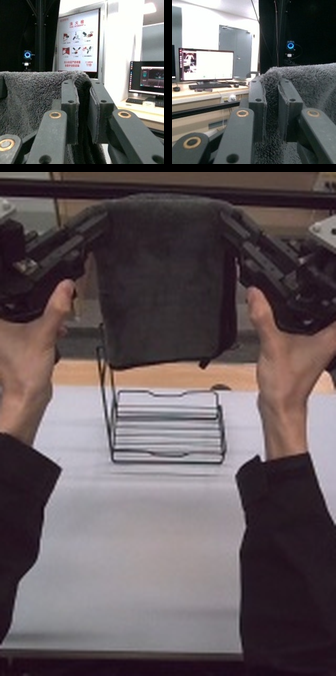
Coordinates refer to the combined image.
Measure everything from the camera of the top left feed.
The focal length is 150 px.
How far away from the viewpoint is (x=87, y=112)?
0.102 m

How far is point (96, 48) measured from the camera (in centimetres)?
146.9

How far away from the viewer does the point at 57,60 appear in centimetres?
174.5

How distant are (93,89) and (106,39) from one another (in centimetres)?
138.0

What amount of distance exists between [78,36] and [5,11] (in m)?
0.726

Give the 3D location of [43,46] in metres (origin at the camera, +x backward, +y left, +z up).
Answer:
(-1.510, 0.395, 0.366)

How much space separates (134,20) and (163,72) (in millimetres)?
693

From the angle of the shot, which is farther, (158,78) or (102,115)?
(158,78)

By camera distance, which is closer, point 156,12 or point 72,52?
point 72,52

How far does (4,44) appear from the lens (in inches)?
50.49

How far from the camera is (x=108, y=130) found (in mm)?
80

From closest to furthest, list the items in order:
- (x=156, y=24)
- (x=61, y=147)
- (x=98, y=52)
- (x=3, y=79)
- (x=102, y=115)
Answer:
(x=61, y=147) → (x=102, y=115) → (x=3, y=79) → (x=98, y=52) → (x=156, y=24)

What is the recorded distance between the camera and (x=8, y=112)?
17.1cm

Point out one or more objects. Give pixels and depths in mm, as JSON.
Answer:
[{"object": "towel", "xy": [32, 99], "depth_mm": 148}]

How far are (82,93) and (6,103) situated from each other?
0.368ft

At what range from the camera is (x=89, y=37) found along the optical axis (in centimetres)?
150.2

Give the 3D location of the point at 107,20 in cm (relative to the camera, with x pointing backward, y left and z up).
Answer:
(-138.4, -23.1, 56.0)

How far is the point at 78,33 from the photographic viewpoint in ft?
5.114
